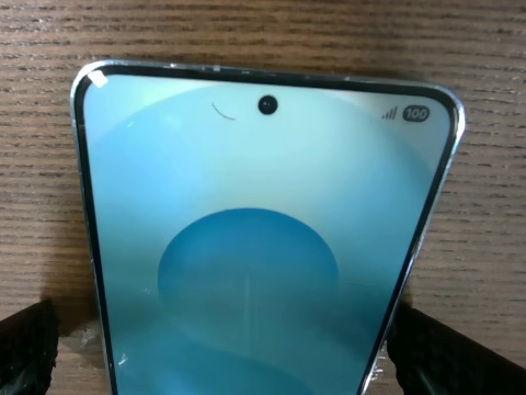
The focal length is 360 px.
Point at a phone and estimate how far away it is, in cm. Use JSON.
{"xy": [264, 173], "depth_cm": 7.0}
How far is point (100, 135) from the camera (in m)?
0.07
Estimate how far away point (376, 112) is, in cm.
6.5
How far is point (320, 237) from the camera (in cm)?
7.7
